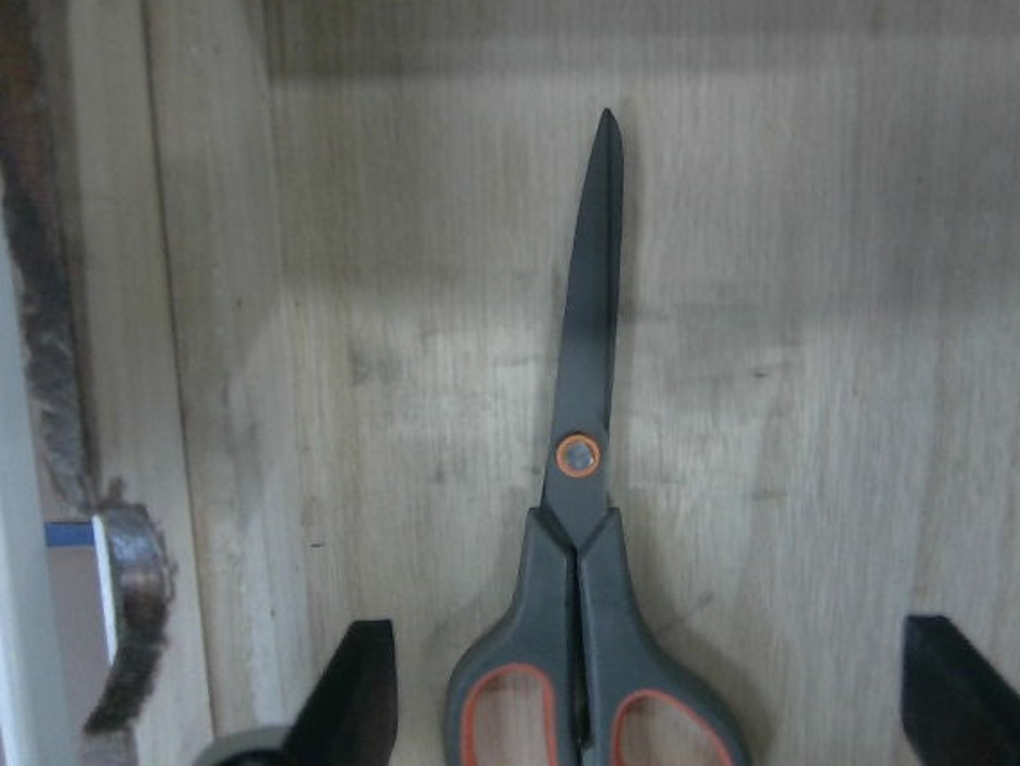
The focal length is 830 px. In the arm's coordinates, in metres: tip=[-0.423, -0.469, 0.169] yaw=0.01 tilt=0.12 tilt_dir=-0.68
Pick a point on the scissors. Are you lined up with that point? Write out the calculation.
Scissors: pixel (570, 630)
Spot straight below the gripper: (611, 539)
Offset right in the image ≈ -0.010 m
Offset up in the image ≈ -0.023 m
Image right, in the arm's axes = (cos(yaw), sin(yaw)) = (cos(0.01), sin(0.01)) = (1.000, 0.010)
Image up, in the arm's axes = (-sin(yaw), cos(yaw)) = (-0.010, 1.000)
Move = offset right × image right + offset up × image up = -0.010 × (1.000, 0.010) + (-0.023) × (-0.010, 1.000) = (-0.010, -0.023) m
New position = tip + move = (-0.423, -0.469) + (-0.010, -0.023) = (-0.433, -0.492) m
Length of the move = √((-0.010)² + (-0.023)²) = 0.025 m
Lined up (within 0.02 m)? 0.025 ≥ 0.02, so no
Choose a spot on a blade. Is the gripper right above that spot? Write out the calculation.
Blade: pixel (583, 390)
Spot straight below the gripper: (611, 539)
Offset right in the image ≈ -0.007 m
Offset up in the image ≈ 0.037 m
Image right, in the arm's axes = (cos(yaw), sin(yaw)) = (cos(0.01), sin(0.01)) = (1.000, 0.010)
Image up, in the arm's axes = (-sin(yaw), cos(yaw)) = (-0.010, 1.000)
Move = offset right × image right + offset up × image up = -0.007 × (1.000, 0.010) + 0.037 × (-0.010, 1.000) = (-0.007, 0.037) m
New position = tip + move = (-0.423, -0.469) + (-0.007, 0.037) = (-0.430, -0.432) m
Length of the move = √((-0.007)² + 0.037²) = 0.038 m
Lined up (within 0.02 m)? 0.038 ≥ 0.02, so no
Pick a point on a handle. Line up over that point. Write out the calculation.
Handle: pixel (631, 668)
Spot straight below the gripper: (611, 539)
Offset right in the image ≈ 0.005 m
Offset up in the image ≈ -0.033 m
Image right, in the arm's axes = (cos(yaw), sin(yaw)) = (cos(0.01), sin(0.01)) = (1.000, 0.010)
Image up, in the arm's axes = (-sin(yaw), cos(yaw)) = (-0.010, 1.000)
Move = offset right × image right + offset up × image up = 0.005 × (1.000, 0.010) + (-0.033) × (-0.010, 1.000) = (0.005, -0.033) m
New position = tip + move = (-0.423, -0.469) + (0.005, -0.033) = (-0.418, -0.502) m
Length of the move = √(0.005² + (-0.033)²) = 0.033 m
Lined up to begin with (within 0.02 m)? 0.033 ≥ 0.02, so no
